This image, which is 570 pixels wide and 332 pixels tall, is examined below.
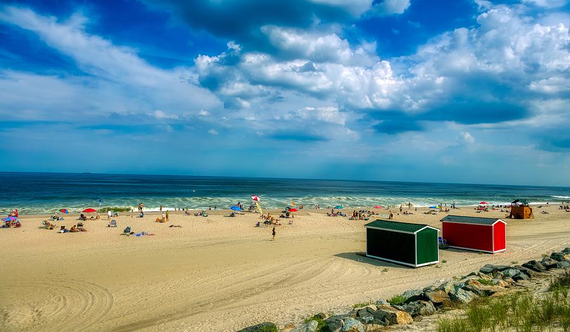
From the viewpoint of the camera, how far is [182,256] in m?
17.7

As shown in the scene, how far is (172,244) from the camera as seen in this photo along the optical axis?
20.9 m

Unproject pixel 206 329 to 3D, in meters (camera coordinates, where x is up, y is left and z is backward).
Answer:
(-4.16, 1.99, -8.73)

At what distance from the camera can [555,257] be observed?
46.4ft

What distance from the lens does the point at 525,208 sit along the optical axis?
35.8 metres

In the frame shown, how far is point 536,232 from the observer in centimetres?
2481

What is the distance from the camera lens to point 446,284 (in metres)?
10.0

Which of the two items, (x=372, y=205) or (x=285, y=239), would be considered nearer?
(x=285, y=239)

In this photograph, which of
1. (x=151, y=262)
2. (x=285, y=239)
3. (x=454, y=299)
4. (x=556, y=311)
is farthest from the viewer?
(x=285, y=239)

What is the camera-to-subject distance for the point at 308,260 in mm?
16625

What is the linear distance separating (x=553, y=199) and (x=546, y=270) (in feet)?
277

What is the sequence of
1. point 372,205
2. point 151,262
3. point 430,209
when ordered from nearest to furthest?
point 151,262 < point 430,209 < point 372,205

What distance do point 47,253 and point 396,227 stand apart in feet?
59.1

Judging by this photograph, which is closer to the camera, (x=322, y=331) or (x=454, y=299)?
(x=322, y=331)

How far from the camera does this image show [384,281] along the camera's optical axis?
511 inches

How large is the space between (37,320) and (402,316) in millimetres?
9954

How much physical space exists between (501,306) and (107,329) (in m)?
9.54

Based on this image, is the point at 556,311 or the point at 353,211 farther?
the point at 353,211

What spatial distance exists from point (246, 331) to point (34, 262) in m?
14.1

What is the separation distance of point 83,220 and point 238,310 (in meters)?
25.6

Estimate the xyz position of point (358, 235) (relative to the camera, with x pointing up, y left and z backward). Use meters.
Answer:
(-5.05, -5.33, -24.98)

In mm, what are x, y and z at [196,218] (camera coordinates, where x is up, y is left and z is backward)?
(-4931, 8397, -32375)

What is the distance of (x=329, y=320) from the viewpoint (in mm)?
7461
